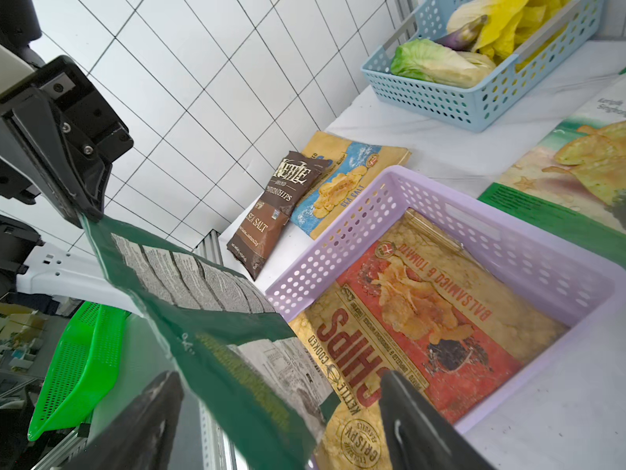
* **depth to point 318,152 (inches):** 25.1
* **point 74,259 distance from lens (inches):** 14.4
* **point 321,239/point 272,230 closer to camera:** point 321,239
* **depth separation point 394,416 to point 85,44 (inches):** 13.8
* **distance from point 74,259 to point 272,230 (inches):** 13.7
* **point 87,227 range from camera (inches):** 5.3
